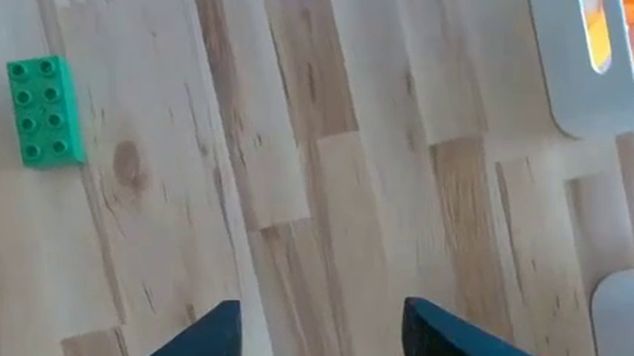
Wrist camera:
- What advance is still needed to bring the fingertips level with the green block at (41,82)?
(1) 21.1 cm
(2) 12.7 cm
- (1)
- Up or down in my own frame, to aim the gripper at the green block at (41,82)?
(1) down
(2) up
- (2)
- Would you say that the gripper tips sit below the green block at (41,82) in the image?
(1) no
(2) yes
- (2)
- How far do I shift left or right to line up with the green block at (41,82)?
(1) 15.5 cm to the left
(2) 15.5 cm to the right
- (1)
